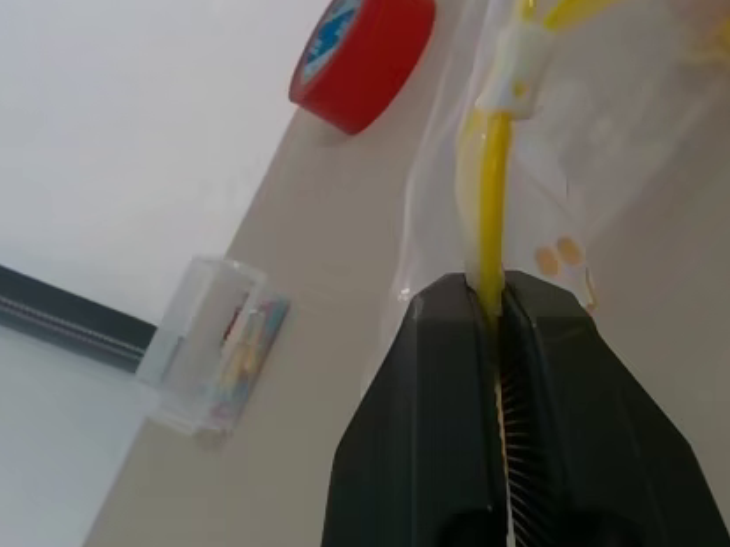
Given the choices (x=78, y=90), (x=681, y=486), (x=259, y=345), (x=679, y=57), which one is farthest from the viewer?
(x=78, y=90)

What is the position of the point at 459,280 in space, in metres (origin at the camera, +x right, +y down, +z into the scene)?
(0.012, 0.001, 0.088)

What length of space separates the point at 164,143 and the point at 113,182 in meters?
0.067

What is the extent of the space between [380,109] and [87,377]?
0.481 m

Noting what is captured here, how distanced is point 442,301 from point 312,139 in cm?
47.9

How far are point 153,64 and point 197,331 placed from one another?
0.390 m

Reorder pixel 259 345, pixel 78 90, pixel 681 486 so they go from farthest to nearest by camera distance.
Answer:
pixel 78 90, pixel 259 345, pixel 681 486

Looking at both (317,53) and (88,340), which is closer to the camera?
(317,53)

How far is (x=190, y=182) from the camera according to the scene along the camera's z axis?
76.9 cm

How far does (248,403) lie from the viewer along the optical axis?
1.385 ft

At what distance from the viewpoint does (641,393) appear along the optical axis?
0.068 meters

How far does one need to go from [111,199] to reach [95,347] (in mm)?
159

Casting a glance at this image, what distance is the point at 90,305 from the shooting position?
0.775m

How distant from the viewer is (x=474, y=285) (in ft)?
0.286

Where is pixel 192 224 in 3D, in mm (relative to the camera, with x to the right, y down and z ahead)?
(-188, -55, 779)

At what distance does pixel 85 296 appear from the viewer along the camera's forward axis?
0.779 metres

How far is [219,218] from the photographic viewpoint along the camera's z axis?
0.783 metres

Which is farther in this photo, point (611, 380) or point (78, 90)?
point (78, 90)

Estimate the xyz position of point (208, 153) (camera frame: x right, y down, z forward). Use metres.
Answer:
(-0.169, -0.131, 0.767)

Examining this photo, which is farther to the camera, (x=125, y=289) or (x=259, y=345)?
(x=125, y=289)

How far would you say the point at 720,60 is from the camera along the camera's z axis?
0.187 m

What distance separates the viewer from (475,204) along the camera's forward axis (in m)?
0.088

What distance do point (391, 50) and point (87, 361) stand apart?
0.503m
